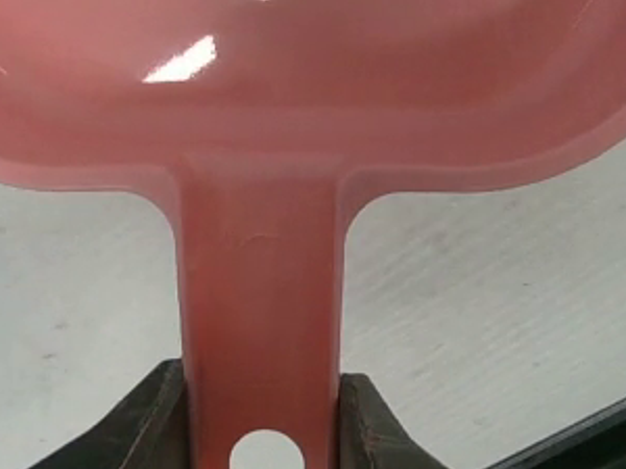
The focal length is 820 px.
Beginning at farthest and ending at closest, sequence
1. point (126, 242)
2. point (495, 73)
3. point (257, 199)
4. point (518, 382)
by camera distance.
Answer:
point (518, 382), point (126, 242), point (495, 73), point (257, 199)

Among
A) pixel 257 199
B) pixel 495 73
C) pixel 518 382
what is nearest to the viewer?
pixel 257 199

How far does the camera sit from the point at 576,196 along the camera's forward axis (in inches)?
8.18

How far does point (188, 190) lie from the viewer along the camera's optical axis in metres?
0.13

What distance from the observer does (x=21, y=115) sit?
14.7cm

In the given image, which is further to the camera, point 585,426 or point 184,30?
point 585,426

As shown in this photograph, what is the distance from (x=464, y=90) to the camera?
15.2 cm

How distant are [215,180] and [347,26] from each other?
4.0 centimetres

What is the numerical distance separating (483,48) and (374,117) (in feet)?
0.08

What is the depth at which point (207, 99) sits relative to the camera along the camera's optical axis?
151mm

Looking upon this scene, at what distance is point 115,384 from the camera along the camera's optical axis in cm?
22.9

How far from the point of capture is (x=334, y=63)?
0.496 feet

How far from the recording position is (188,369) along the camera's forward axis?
134 mm

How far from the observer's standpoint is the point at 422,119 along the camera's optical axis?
0.492 ft

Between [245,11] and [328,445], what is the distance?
78 mm

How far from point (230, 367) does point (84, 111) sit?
2.14 inches

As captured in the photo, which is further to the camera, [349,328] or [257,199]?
[349,328]

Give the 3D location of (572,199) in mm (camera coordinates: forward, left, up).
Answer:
(208, -65, 9)

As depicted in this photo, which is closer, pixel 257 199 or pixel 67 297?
pixel 257 199

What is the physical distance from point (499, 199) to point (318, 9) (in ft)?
0.26

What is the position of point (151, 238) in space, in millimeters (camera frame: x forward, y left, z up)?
(207, 41, -1)

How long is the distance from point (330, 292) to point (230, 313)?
0.055 ft

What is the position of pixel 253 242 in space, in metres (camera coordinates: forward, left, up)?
(0.132, 0.010, -0.001)
